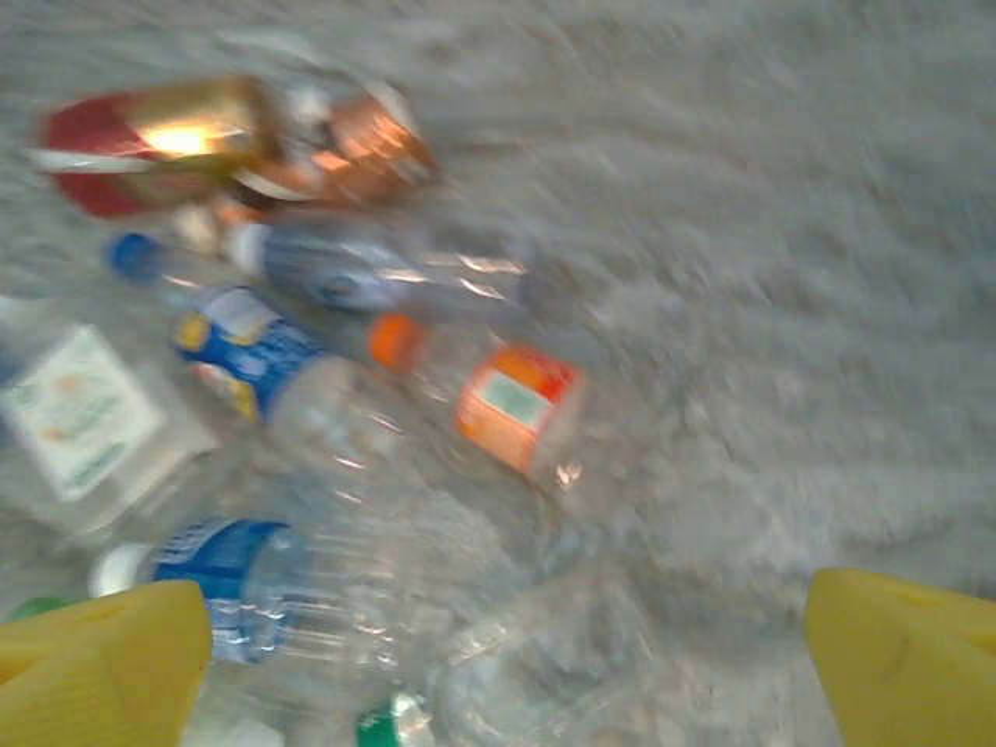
Q: How far away from the fingertips is the white label at pixel (81, 413)?
A: 0.590 m
B: 0.319 m
A: B: 0.319 m
Q: How far ahead of the fingertips is the white cap at pixel (243, 245), measured along the gripper's pointing direction?
A: 0.621 m
B: 0.284 m
A: B: 0.284 m
Q: Which direction, left or right, aligns the end effector with the white cap at pixel (243, 245)?
A: left
B: right
A: A: left
Q: L/R offset to the blue label at pixel (240, 346) from the tips?
A: right 0.133 m
B: left 0.133 m
A: B: left 0.133 m
Q: If the end effector travels 0.1 m straight along where it's pointed, does it stop short of the blue label at pixel (240, 346)?
A: Yes
B: No
A: A: Yes
